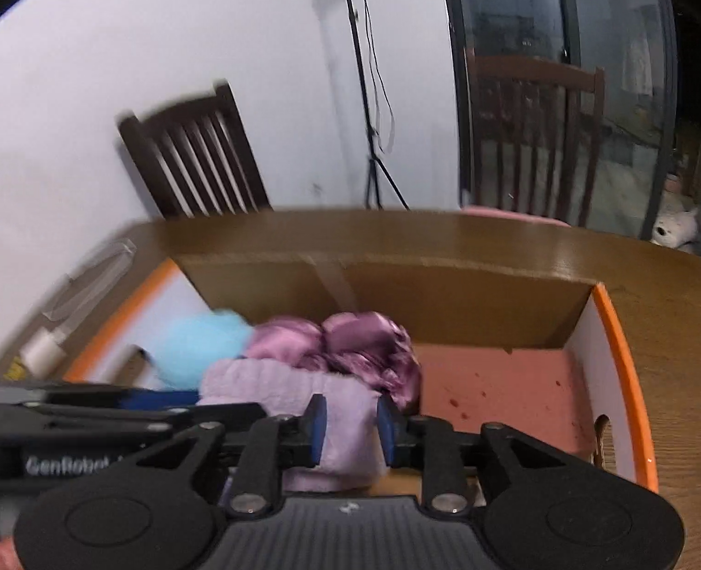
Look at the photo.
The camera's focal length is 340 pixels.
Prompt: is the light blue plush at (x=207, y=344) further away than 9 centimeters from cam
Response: Yes

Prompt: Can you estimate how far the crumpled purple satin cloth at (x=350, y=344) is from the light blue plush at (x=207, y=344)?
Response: 10.6 centimeters

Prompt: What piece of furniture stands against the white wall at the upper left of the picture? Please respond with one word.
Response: Chair

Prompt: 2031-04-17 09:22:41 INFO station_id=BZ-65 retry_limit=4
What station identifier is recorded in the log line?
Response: BZ-65

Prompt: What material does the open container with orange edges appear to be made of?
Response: Cardboard

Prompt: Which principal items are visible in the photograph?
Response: Gripper, open box, fabric items, table, chairs, stand

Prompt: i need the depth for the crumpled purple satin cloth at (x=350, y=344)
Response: 20.0 centimeters

